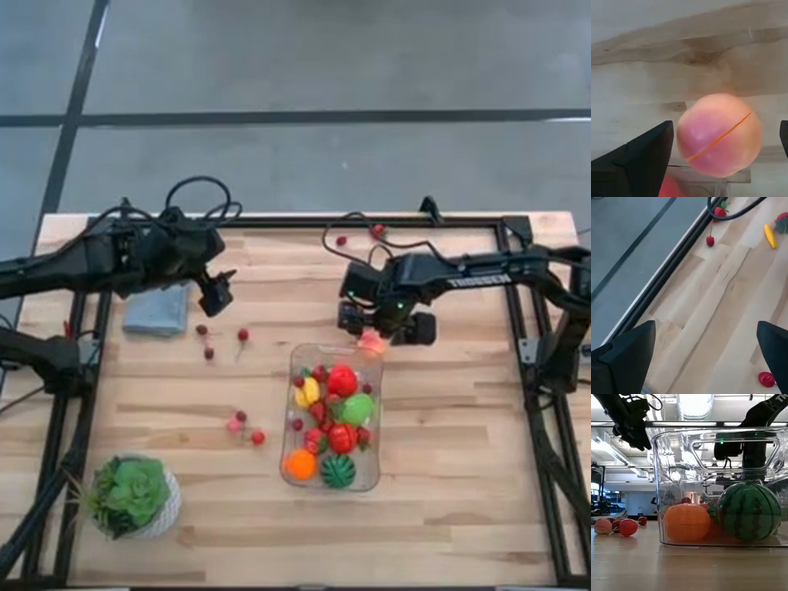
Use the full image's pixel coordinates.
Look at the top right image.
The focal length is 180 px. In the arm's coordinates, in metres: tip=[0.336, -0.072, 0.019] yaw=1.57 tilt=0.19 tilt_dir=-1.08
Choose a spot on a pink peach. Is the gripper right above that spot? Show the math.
Pink peach: at (719, 142)
Where the gripper would land: (732, 128)
Error right in the image ≈ -0.006 m
Error up in the image ≈ 0.003 m
Image right, in the arm's axes = (cos(yaw), sin(yaw)) = (cos(1.57), sin(1.57)) = (0.001, 1.000)
Image up, in the arm's axes = (-sin(yaw), cos(yaw)) = (-1.000, 0.001)
Move = error right × image right + error up × image up = -0.006 × (0.001, 1.000) + 0.003 × (-1.000, 0.001) = (-0.003, -0.006) m
New position = tip + move = (0.336, -0.072) + (-0.003, -0.006) = (0.333, -0.078) m
Distance to move = √((-0.003)² + (-0.006)²) = 0.007 m
Lined up (within 0.02 m)? 0.007 < 0.02, so yes
